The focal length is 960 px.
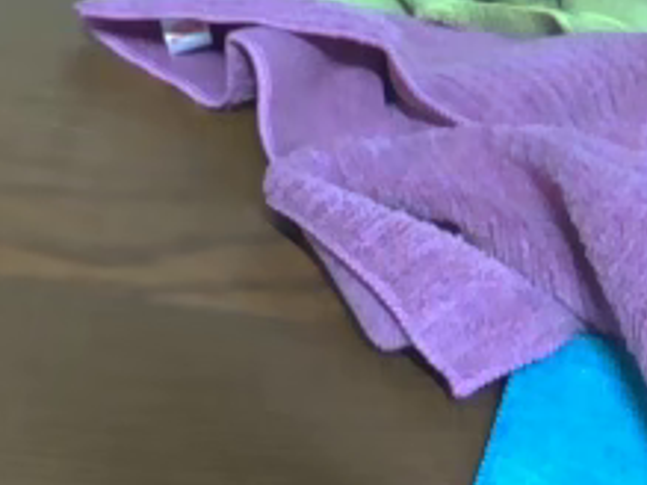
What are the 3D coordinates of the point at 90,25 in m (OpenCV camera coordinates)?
(-0.105, -0.098, 0.425)

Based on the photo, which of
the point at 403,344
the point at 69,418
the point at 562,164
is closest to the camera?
the point at 69,418

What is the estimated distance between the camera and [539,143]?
1.203 feet

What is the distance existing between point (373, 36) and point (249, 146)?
6.7cm

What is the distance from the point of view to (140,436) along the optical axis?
28.1cm

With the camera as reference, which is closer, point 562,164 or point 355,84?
point 562,164

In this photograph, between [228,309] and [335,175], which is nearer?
[228,309]

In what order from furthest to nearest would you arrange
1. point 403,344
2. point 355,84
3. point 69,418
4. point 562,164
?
point 355,84 > point 562,164 > point 403,344 > point 69,418

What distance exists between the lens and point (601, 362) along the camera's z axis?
1.114 feet

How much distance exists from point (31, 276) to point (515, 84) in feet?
0.78

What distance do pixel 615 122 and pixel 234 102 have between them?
0.584ft

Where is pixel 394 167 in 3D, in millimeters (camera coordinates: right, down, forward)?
(24, -27, 369)

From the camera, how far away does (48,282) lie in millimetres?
314

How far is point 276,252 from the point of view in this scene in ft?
1.20

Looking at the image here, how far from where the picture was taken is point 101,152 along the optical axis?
376 millimetres

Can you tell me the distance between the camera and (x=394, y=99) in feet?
1.42

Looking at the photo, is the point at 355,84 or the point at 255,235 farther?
the point at 355,84

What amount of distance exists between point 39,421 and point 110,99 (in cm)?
17.5

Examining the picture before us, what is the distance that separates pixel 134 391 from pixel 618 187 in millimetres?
170

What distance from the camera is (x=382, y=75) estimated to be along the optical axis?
430 mm

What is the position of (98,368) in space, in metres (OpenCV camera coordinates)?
(-0.070, 0.039, 0.294)

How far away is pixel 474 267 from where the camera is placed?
0.33 metres

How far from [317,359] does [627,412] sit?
0.10 meters
